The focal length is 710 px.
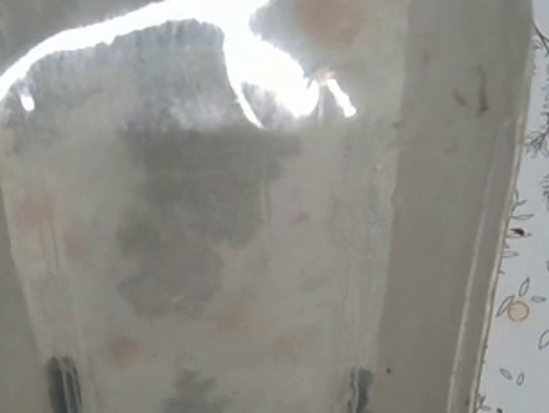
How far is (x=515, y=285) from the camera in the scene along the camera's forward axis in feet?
0.924

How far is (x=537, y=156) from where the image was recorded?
28.9 centimetres

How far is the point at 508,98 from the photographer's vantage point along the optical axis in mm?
293

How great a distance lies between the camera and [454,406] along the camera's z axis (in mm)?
277

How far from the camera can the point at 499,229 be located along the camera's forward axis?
0.939 ft

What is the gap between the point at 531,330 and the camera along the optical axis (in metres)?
0.277

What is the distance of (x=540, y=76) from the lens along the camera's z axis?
0.295 metres

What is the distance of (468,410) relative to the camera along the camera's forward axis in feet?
0.907
